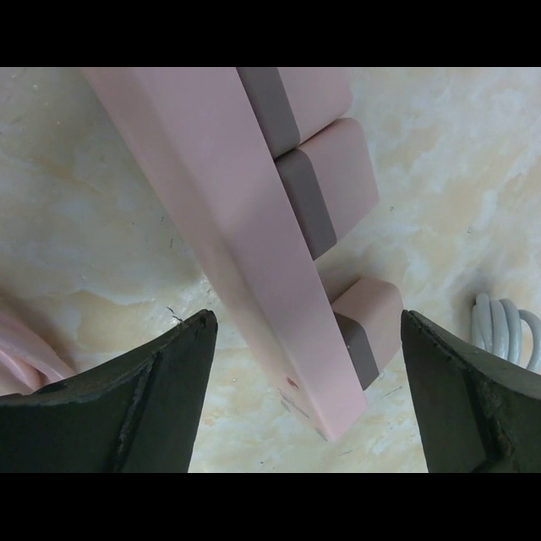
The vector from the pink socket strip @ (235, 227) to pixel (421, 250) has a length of 0.134 meters.
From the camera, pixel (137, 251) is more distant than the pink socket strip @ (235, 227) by 0.041 meters.
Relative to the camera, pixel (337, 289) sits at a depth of 0.197 meters.
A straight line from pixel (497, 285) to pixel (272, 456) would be 0.192 meters long.
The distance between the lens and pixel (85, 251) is 0.150 meters.
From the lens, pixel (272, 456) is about 0.235 meters away.
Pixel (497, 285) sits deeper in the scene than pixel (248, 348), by 0.048 meters.
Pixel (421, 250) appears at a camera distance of 0.206 meters.
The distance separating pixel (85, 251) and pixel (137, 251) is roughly 0.019 meters.
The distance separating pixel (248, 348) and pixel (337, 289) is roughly 0.057 meters.
